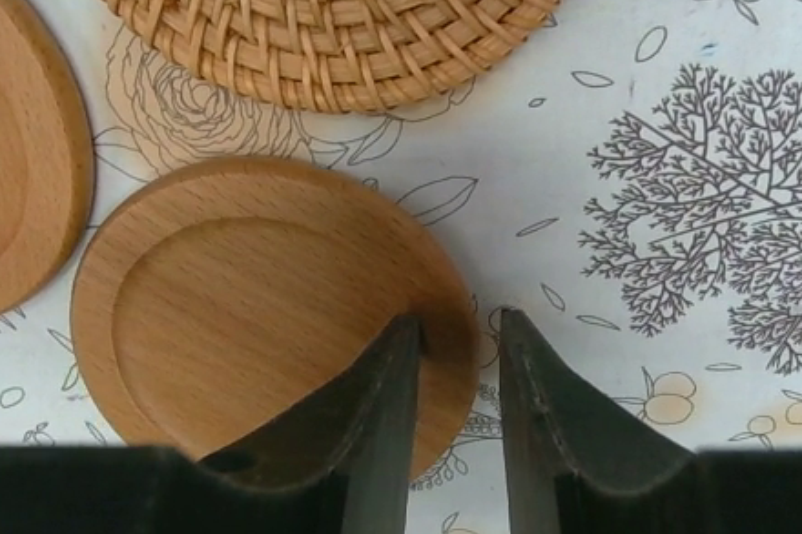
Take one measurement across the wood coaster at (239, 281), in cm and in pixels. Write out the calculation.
Actual span ~ 8.7 cm
Edges: (73, 296), (476, 326)
Apparent span = sqrt((476 - 73)**2 + (326 - 296)**2) = 404 px
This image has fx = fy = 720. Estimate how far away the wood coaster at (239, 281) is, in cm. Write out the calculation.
Distance from the camera = focal length * actual span / apparent span = 720 * 8.7 / 404 = 15.5 cm
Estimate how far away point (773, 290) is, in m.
0.15
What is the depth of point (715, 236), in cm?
14.7
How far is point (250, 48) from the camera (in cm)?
13.0
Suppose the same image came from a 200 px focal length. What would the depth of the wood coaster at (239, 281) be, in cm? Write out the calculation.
Distance from the camera = focal length * actual span / apparent span = 200 * 8.7 / 404 = 4.3 cm
